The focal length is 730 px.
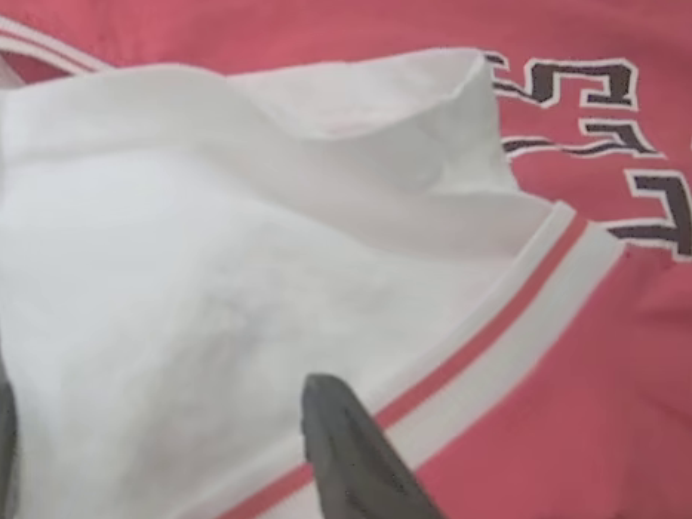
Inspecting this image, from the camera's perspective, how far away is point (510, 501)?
133 mm

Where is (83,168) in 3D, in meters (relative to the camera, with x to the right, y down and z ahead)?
(-0.053, -0.020, 0.145)

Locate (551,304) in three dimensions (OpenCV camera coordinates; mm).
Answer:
(41, 10, 163)

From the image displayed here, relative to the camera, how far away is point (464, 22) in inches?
9.84

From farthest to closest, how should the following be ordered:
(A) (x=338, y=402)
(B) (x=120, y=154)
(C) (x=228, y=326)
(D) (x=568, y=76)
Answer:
(D) (x=568, y=76) > (B) (x=120, y=154) > (C) (x=228, y=326) > (A) (x=338, y=402)

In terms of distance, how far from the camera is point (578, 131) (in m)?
0.23

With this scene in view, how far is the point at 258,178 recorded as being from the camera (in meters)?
0.15

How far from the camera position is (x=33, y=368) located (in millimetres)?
110

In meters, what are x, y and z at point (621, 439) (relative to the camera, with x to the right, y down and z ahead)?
(0.053, 0.036, 0.157)

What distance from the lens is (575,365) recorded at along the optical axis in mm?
159

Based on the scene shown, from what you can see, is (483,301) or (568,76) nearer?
(483,301)

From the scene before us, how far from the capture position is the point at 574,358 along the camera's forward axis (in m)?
0.16

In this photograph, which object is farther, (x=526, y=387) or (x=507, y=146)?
(x=507, y=146)

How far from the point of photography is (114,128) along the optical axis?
15.0 cm

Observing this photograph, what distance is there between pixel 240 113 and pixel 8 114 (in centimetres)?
5.0

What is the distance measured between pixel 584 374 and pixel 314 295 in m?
0.06

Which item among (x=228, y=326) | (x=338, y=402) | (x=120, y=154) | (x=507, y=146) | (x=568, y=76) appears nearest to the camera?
(x=338, y=402)

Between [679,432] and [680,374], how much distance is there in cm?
1.4

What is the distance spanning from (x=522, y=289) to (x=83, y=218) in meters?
0.09

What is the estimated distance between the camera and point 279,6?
22.2 centimetres

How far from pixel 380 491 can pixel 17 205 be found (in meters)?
0.10

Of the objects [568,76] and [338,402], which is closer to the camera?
[338,402]

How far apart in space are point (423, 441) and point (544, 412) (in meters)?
0.03
